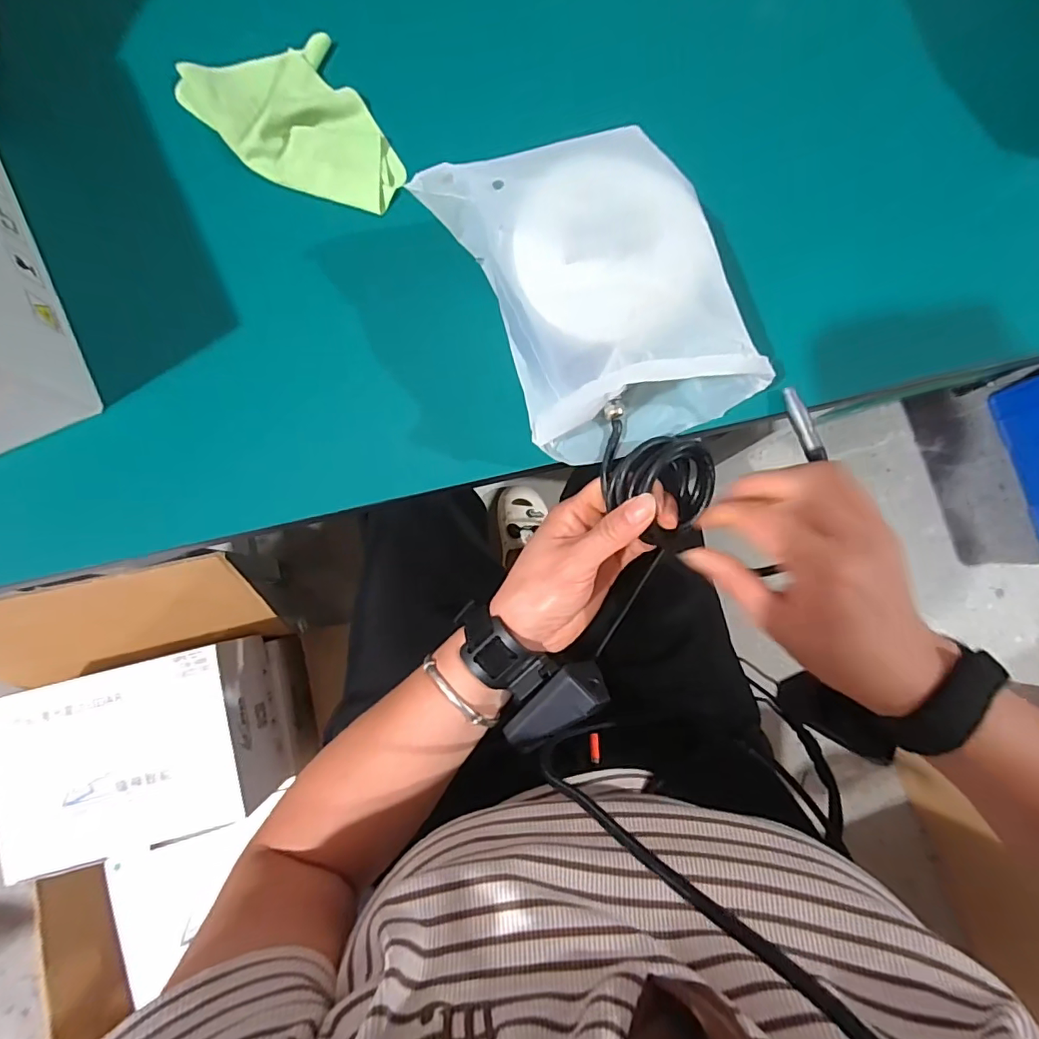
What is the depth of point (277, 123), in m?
0.326
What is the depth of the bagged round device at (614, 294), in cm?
29.3
